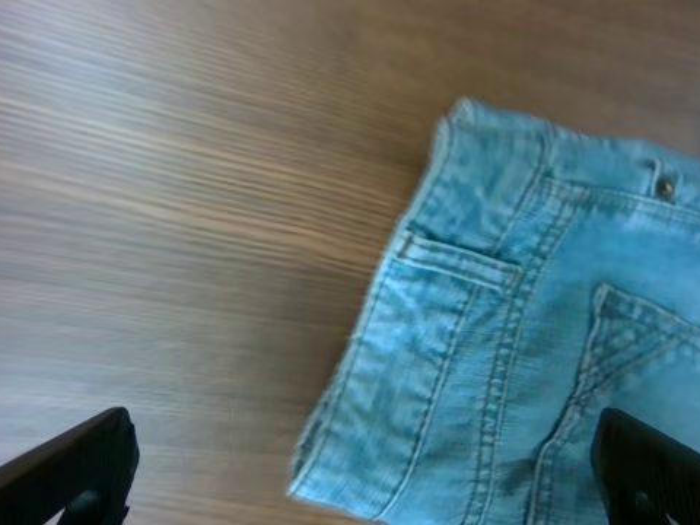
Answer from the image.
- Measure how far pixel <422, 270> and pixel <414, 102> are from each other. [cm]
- approx 7 cm
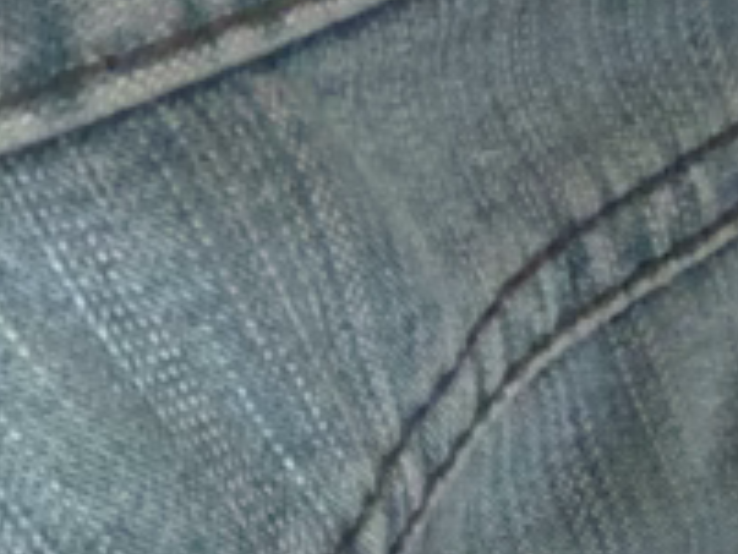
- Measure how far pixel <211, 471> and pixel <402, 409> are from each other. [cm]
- approx 2 cm
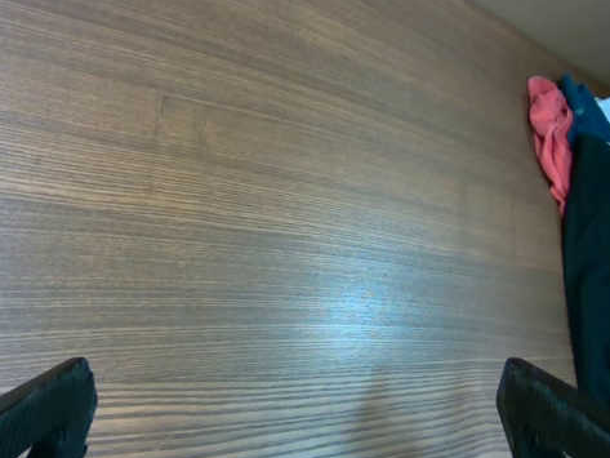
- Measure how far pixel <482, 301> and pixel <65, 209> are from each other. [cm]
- approx 46 cm
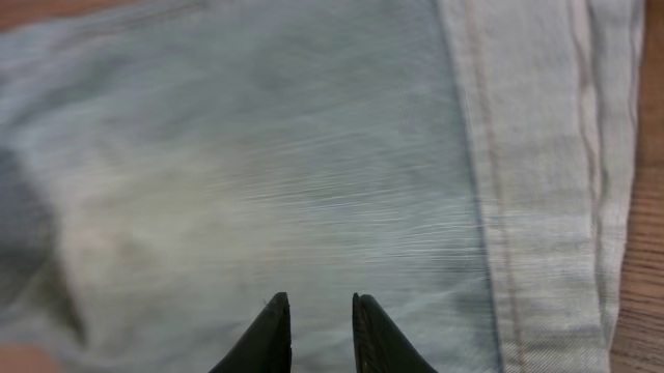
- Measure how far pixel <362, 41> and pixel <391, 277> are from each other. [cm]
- approx 11 cm
